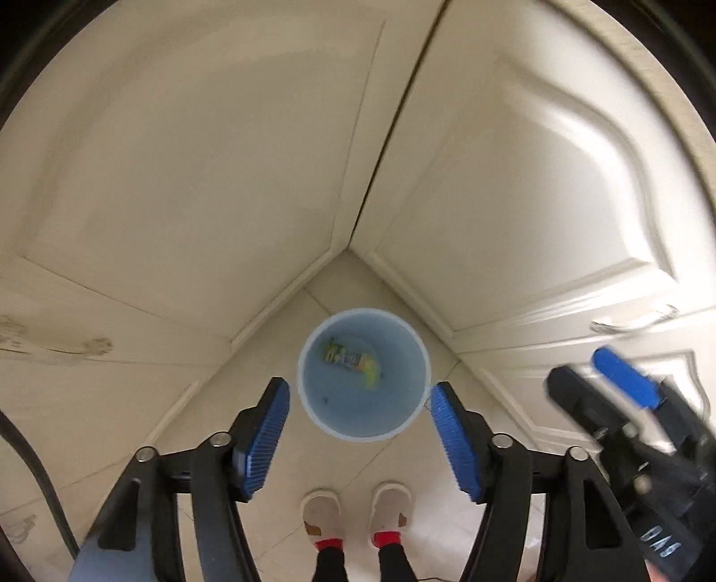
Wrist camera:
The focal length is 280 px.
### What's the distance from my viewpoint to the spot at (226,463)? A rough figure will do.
6 cm

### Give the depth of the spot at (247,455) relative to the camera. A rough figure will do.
7 cm

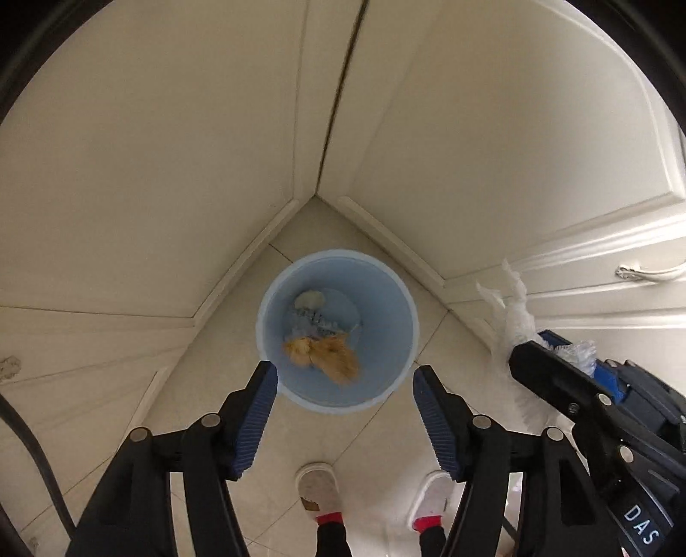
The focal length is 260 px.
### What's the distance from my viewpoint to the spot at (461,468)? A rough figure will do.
5 cm

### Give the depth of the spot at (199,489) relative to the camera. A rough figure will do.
4 cm

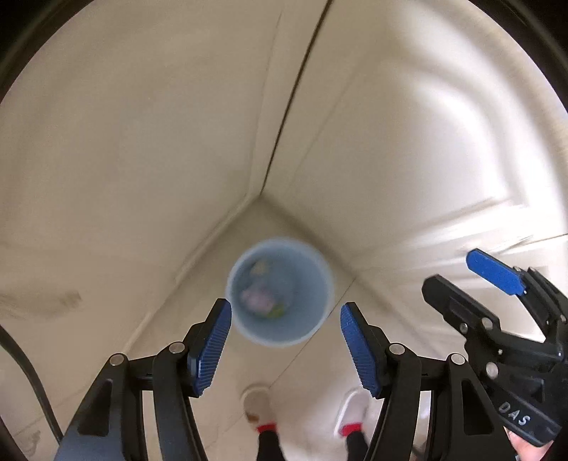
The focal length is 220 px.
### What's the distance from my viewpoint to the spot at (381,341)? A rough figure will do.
7 cm

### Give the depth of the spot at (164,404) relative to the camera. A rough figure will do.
4 cm

